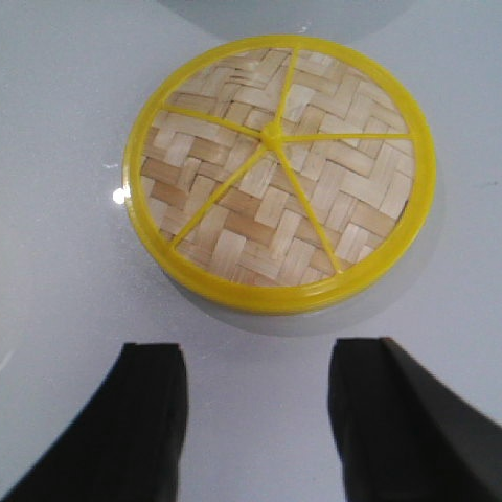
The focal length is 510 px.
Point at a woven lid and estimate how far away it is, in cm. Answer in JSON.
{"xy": [280, 164], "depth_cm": 34.9}
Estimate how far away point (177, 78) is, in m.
0.406
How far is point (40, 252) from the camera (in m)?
0.380
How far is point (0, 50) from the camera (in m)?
0.456
